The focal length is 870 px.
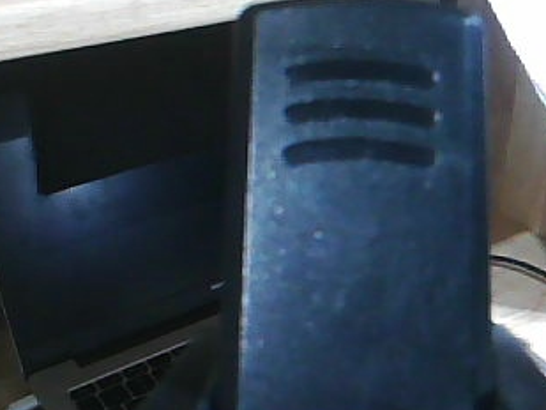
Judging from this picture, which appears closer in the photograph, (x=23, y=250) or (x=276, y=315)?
(x=276, y=315)

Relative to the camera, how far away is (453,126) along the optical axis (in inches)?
3.96

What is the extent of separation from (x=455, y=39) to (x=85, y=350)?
0.566m

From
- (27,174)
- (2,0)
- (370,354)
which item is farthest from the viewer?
(27,174)

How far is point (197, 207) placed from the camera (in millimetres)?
654

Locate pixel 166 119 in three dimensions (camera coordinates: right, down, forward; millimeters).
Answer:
(-73, -60, 615)

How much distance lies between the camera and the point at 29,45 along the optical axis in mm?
296

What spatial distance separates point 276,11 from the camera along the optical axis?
0.105 m

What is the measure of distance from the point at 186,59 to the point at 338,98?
524 mm

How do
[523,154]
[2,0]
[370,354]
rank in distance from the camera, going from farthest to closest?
1. [523,154]
2. [2,0]
3. [370,354]

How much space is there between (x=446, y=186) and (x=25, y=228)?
52.7 cm

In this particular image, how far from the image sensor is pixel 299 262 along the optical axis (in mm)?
96

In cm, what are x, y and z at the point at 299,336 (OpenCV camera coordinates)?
(0.3, 1.4, 9.3)

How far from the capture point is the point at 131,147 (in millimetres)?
608

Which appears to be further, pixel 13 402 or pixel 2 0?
pixel 13 402

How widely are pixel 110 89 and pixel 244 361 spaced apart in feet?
1.685

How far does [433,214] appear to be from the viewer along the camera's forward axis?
0.321 ft

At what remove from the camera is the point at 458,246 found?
97 millimetres

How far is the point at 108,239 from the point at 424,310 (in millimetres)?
545

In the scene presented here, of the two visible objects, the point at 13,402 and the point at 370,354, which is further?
the point at 13,402

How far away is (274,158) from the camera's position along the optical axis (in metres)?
0.100

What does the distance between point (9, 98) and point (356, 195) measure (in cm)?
49.5

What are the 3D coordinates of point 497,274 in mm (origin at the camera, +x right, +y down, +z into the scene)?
(195, 61, 749)
